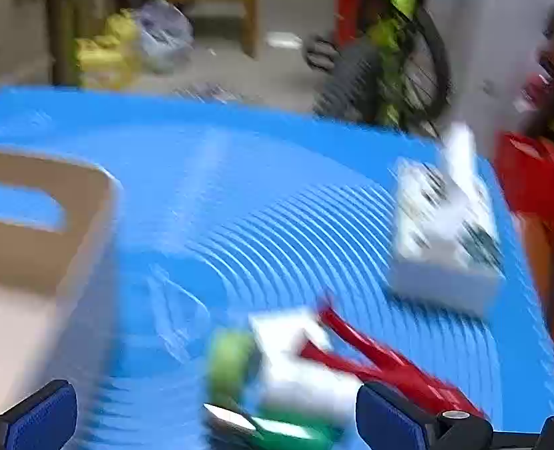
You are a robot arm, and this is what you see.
How much extra distance from the camera does pixel (483, 152) have compared with pixel (27, 233)? (Unit: centimetres) Answer: Approximately 115.9 centimetres.
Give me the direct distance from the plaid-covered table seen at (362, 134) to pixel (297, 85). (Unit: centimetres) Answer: Not in the image.
I need the actual distance from the white patterned tissue box seen at (444, 239) to pixel (452, 73), not the on-screen one. (Unit: centimetres) Answer: Approximately 133.7 centimetres.
Based on this photo, what's the distance between pixel (401, 61) and pixel (266, 294)? (Unit: centimetres) Answer: Approximately 74.1 centimetres.
